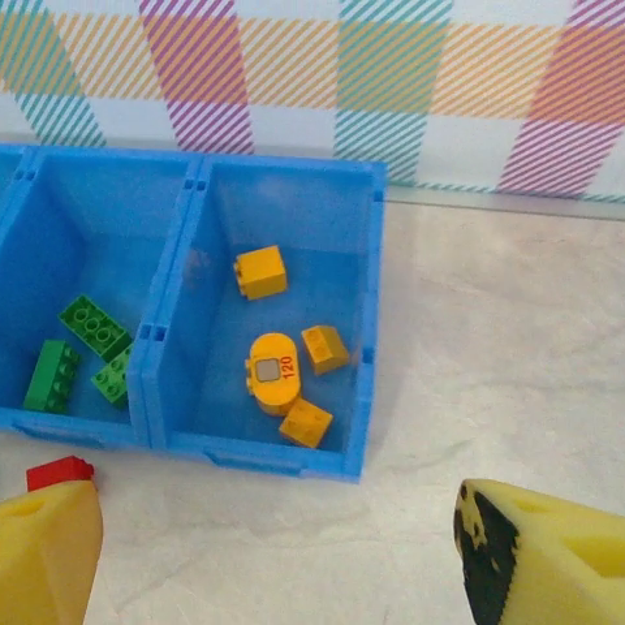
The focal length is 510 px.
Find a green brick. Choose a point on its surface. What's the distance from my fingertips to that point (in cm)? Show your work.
Where the fingertips would meet: pixel (276, 507), depth ≈ 9.3 cm
Green brick: pixel (94, 326), depth ≈ 47.1 cm
Forward = object depth - fingertip depth = 47.1 - 9.3 = 37.8 cm
Right of the fingertips ≈ -16.2 cm
Down from the fingertips ≈ -2.4 cm
Straight-line distance = √(forward² + right² + down²) = √(37.8² + (-16.2)² + (-2.4)²) = 41.2 cm
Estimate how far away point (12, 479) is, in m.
0.43
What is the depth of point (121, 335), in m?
0.45
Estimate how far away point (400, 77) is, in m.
0.46
